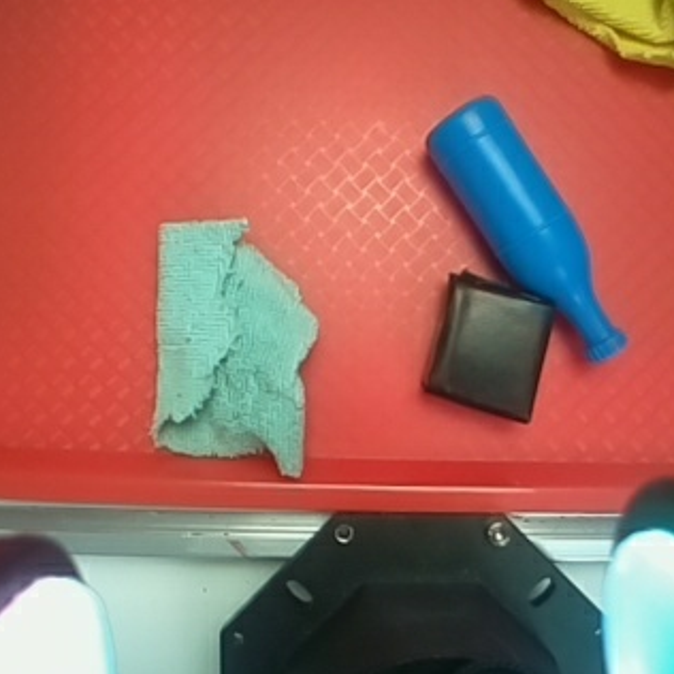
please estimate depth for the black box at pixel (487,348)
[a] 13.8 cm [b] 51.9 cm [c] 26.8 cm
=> [c] 26.8 cm
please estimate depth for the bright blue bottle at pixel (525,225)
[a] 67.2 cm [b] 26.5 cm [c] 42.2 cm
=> [b] 26.5 cm
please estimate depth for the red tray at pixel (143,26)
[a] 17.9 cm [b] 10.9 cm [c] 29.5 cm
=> [c] 29.5 cm
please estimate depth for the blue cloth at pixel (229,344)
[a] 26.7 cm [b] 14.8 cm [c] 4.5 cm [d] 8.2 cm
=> [a] 26.7 cm
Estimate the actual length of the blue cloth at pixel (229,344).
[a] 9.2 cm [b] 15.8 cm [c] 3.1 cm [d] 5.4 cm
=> [a] 9.2 cm
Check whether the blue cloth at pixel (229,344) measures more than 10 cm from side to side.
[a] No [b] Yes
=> [a] No
